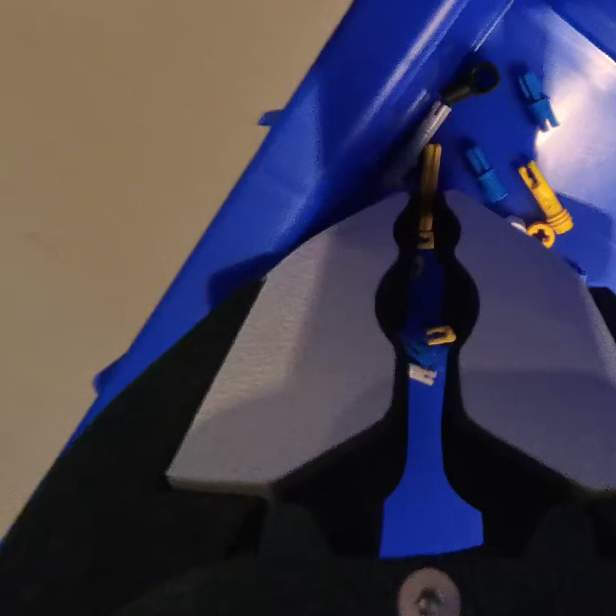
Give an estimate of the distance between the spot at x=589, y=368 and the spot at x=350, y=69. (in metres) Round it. 0.06
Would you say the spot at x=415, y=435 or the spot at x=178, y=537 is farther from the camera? spot at x=415, y=435
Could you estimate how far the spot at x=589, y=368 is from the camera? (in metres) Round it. 0.07
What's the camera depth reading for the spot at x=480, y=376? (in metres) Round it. 0.08
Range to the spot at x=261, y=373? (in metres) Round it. 0.08
